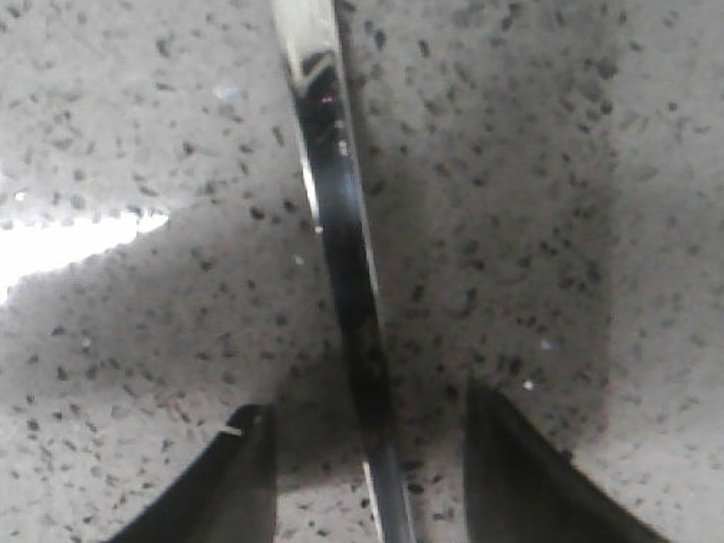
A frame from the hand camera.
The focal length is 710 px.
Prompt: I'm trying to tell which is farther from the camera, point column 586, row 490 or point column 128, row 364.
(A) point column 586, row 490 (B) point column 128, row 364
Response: B

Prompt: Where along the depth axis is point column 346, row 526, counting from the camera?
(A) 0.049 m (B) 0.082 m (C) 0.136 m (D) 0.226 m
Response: C

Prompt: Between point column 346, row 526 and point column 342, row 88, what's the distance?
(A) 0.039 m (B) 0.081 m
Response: B

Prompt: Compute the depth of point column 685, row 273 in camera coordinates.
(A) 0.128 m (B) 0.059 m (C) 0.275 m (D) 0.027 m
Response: A

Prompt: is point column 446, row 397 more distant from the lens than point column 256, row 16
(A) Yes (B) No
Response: A

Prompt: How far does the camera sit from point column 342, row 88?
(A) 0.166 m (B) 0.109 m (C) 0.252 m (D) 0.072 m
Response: B

